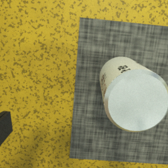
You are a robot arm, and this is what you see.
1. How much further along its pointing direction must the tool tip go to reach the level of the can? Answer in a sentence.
Counting only the direction the gripper points, the can is ahead of the jaw tips by 6.3 centimeters.
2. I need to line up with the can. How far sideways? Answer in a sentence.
Relative to the jaws, the side-to-side position of the can is 4.2 centimeters right.
